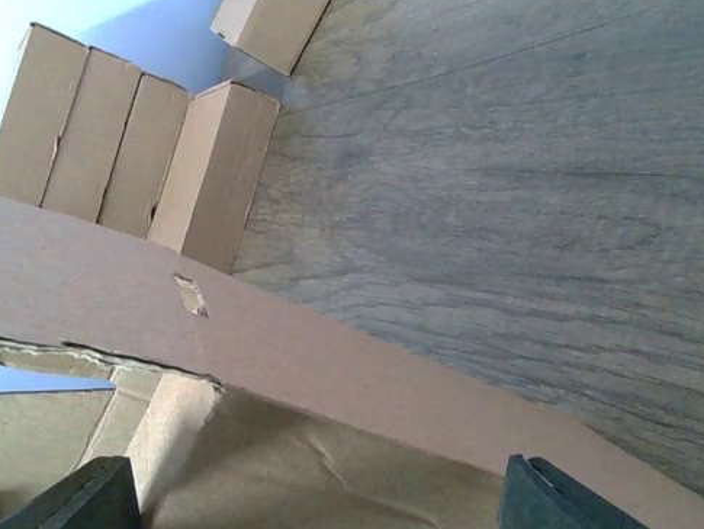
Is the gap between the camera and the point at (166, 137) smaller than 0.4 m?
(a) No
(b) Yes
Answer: (a)
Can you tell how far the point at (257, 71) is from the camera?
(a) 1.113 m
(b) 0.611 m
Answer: (b)
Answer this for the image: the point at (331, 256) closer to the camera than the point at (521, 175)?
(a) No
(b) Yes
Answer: (a)
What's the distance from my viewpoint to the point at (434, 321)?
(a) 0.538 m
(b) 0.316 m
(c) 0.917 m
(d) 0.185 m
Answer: (b)
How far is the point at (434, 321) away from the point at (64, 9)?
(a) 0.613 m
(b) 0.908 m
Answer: (a)
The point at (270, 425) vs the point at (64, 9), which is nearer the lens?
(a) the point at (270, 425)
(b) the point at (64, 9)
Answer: (a)
